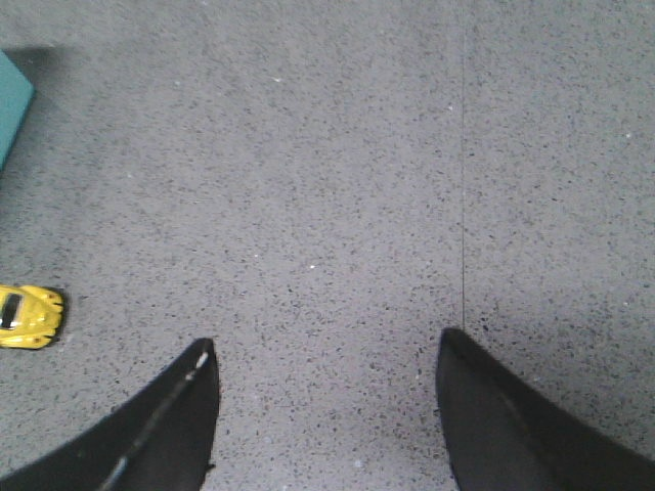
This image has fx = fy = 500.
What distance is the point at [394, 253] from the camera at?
353mm
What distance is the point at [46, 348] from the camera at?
378mm
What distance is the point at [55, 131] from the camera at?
464mm
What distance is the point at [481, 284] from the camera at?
332mm
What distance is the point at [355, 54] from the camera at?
432mm
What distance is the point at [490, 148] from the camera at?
371mm
